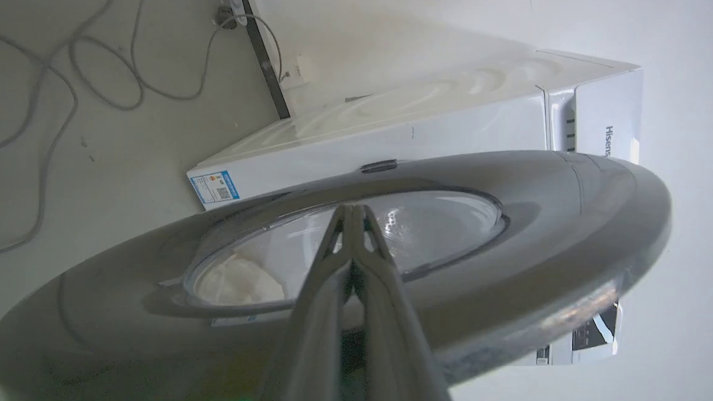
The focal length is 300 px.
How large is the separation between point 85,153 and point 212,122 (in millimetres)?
317

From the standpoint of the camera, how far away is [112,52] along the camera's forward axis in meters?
0.575

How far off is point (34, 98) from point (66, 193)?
0.160m

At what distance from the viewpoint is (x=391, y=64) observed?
96.2 cm

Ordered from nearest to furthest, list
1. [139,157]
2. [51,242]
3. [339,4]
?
[51,242], [139,157], [339,4]

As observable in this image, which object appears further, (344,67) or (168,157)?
(344,67)

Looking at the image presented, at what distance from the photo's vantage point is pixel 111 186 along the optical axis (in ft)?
1.807

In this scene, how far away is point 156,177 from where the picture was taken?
0.632m

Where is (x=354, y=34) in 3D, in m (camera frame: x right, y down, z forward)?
(-0.006, -0.540, 0.962)

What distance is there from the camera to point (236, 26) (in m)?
0.918

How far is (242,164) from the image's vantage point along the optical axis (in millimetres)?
659

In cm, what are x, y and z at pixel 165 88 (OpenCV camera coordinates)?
(-43.8, -25.6, 67.5)

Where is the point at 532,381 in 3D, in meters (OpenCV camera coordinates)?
(0.740, 0.764, 1.234)

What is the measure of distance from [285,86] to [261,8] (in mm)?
268

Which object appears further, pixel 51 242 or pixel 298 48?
pixel 298 48

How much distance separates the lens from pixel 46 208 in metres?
0.456

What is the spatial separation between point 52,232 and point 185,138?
12.91 inches

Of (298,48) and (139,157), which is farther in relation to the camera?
(298,48)

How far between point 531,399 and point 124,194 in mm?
1650

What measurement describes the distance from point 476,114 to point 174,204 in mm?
656

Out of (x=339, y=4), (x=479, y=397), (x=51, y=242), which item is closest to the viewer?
(x=51, y=242)

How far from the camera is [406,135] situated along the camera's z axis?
572 mm

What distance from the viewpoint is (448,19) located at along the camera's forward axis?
0.872 metres
